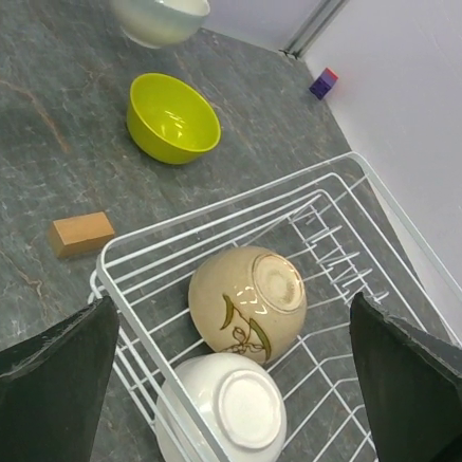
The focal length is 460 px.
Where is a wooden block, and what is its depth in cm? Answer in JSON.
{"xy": [80, 233], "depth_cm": 39.7}
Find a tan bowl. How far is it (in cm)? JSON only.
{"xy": [247, 303], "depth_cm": 38.8}
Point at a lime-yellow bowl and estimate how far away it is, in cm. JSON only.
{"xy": [172, 116], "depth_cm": 55.8}
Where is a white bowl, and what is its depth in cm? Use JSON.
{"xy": [227, 412], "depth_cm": 33.3}
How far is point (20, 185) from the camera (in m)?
0.414
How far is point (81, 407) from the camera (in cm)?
11.4
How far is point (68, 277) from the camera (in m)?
0.397
